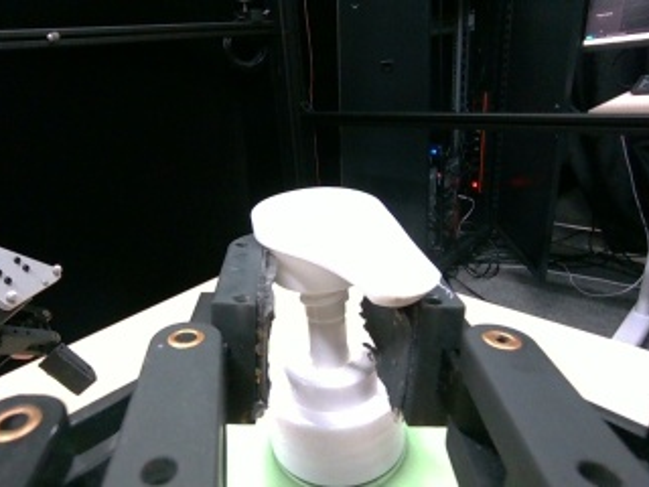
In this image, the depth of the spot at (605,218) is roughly 1.91 m.
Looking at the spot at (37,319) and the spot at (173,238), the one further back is the spot at (173,238).
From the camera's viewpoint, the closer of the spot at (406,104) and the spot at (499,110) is the spot at (406,104).
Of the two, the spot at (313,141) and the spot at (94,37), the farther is the spot at (313,141).
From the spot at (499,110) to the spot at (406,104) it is 0.58 m.
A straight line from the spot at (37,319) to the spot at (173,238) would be 1.15 m long.
